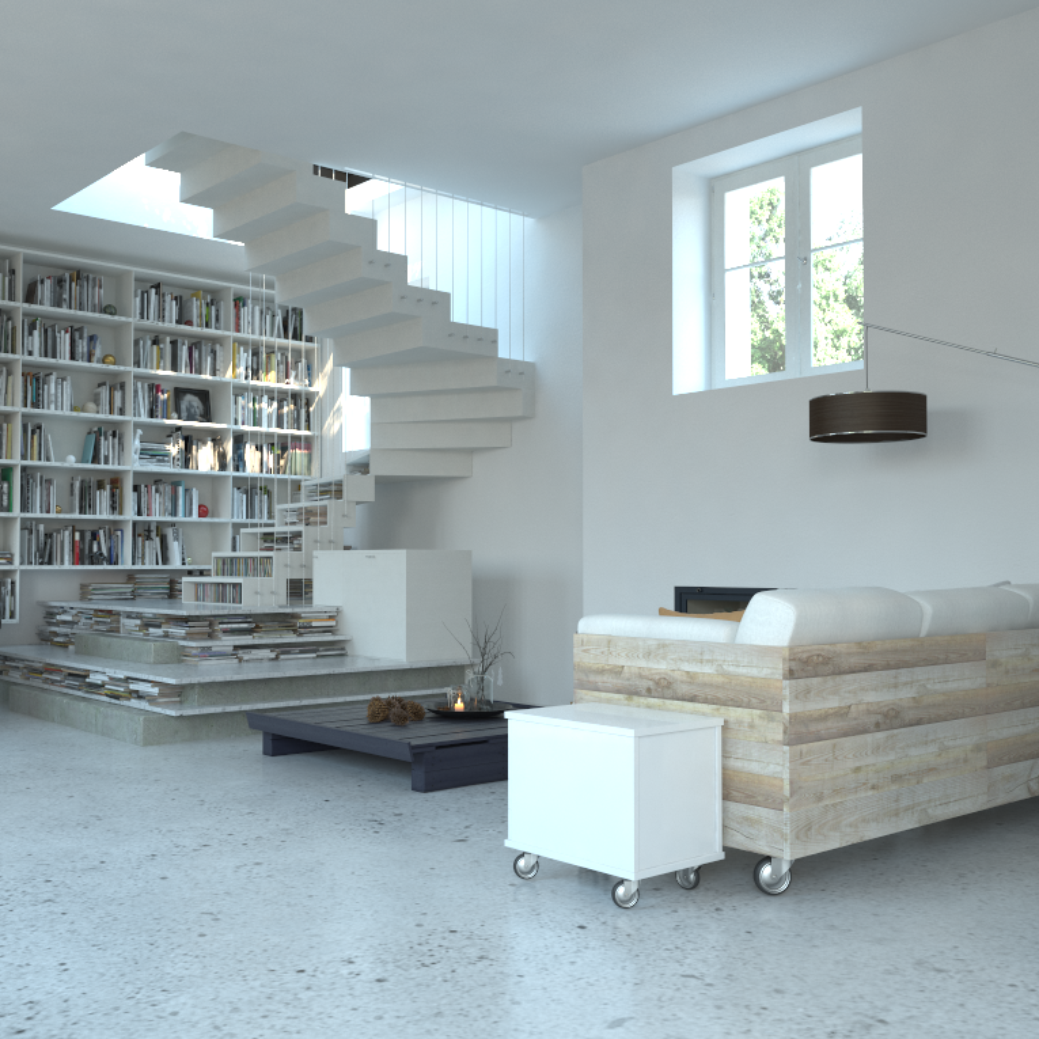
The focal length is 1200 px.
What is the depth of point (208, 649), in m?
7.063
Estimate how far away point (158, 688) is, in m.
6.434
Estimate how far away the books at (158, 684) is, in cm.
644.8
